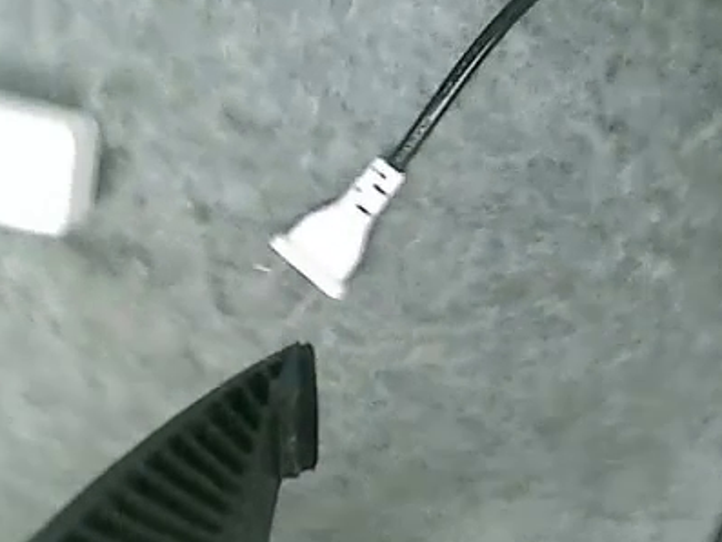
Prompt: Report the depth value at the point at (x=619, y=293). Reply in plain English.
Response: 0.240 metres, roughly.

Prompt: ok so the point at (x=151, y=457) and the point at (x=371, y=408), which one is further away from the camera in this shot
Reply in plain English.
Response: That would be the point at (x=371, y=408).

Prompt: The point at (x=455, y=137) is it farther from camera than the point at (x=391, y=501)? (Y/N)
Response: N.

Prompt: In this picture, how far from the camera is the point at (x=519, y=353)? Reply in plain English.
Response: The camera is 0.246 metres from the point at (x=519, y=353).

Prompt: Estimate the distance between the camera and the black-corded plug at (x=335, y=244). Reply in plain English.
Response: Its depth is about 0.236 metres.

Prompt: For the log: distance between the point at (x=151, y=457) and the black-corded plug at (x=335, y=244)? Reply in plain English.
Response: ~0.139 metres

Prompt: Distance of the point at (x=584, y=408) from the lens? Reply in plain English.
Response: It's roughly 0.252 metres from the lens.

